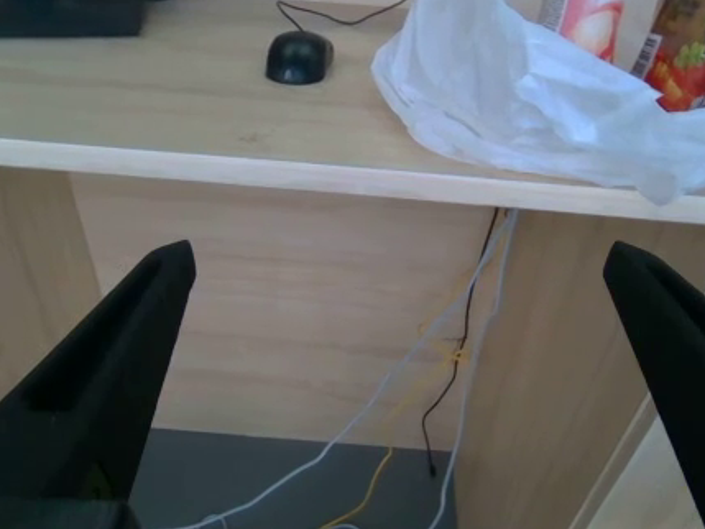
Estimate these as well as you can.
The point at <556, 419> or the bag near <561, 96>, farther from camera?
Options: the bag near <561, 96> | the point at <556, 419>
the point at <556, 419>
Estimate the camera's range to the point at <196, 117>.
Options: 229 millimetres | 404 millimetres
404 millimetres
How long would a straight line from the bag near <561, 96> to the point at <556, 419> be?
Options: 511 millimetres | 125 millimetres | 252 millimetres | 61 millimetres
511 millimetres
distance the point at <196, 117> and the point at <193, 505>
Options: 1049 millimetres | 1492 millimetres
1049 millimetres
